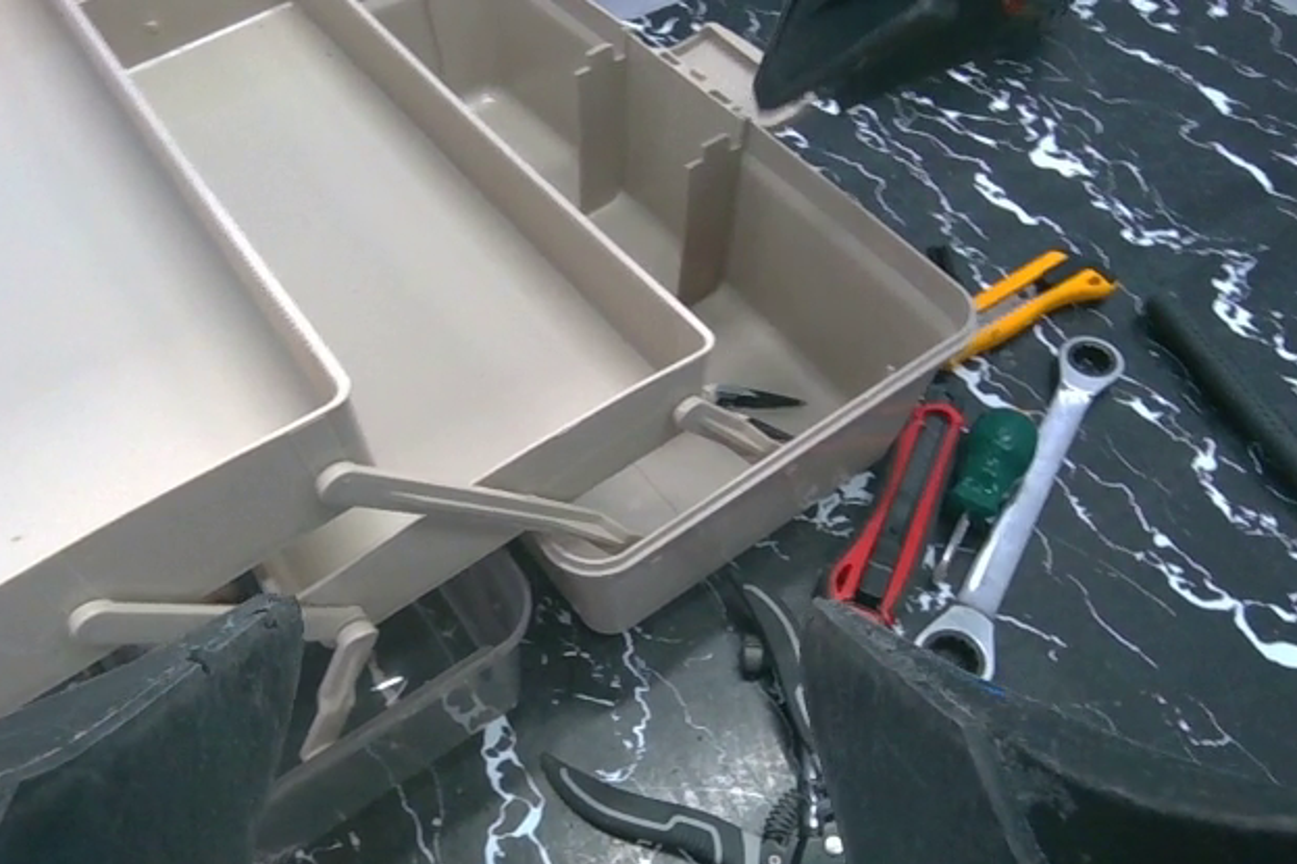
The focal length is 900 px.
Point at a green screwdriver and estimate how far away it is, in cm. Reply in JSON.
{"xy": [996, 452], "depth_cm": 43.5}
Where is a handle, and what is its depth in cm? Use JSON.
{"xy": [1185, 342], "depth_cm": 48.3}
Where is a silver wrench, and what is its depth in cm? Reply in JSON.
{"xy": [960, 633], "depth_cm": 41.1}
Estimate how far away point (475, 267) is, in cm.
39.3
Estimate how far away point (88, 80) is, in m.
0.365
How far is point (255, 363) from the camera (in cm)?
28.5
